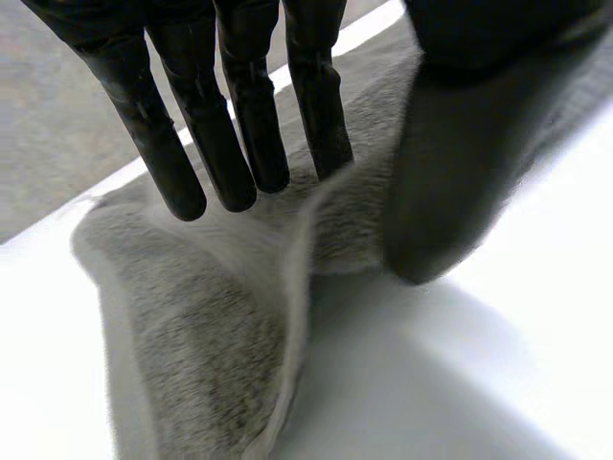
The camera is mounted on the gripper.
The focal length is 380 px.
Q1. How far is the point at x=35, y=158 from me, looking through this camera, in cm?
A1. Roughly 52.8 cm.

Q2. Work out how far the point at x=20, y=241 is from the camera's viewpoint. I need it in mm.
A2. Somewhere near 505 mm.

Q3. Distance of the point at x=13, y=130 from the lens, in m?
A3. Roughly 0.507 m.

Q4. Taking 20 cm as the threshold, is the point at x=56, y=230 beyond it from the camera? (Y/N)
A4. Y

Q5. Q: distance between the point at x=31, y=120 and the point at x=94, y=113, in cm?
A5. That's roughly 7.9 cm.

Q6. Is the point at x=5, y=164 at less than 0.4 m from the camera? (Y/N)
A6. N

